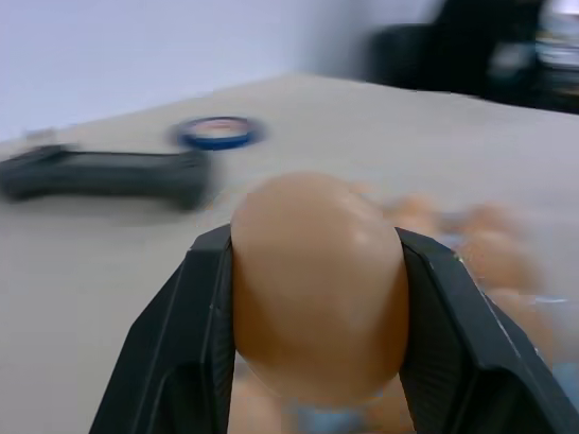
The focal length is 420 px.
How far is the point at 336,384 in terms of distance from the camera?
0.079 meters

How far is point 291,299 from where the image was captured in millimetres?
79

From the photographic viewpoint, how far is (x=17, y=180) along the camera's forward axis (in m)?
0.388

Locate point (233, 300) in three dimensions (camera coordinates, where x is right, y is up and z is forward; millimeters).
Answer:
(-11, -17, 83)

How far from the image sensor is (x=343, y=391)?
0.261 ft

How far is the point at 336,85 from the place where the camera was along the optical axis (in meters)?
0.897

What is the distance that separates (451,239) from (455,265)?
0.208 m

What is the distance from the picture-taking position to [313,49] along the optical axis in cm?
88.2

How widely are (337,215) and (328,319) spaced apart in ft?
0.065

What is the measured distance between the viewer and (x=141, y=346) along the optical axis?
0.211 feet

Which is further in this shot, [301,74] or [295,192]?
[301,74]

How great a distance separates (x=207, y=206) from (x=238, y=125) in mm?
253

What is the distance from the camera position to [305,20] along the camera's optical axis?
0.847m

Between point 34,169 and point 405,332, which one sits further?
point 34,169

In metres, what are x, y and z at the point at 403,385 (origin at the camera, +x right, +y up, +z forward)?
(0.022, -0.032, 0.080)

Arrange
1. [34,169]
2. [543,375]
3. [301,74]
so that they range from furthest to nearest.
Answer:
1. [301,74]
2. [34,169]
3. [543,375]

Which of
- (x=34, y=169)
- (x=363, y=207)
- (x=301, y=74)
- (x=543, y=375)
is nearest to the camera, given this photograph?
(x=543, y=375)

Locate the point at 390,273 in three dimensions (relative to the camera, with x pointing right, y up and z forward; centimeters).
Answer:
(1.9, -1.1, 7.9)

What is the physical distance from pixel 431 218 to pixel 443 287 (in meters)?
0.240

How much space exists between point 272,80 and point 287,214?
32.13 inches

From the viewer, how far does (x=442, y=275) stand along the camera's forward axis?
74 millimetres

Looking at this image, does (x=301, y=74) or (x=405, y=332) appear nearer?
(x=405, y=332)

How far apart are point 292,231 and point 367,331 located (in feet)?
0.076
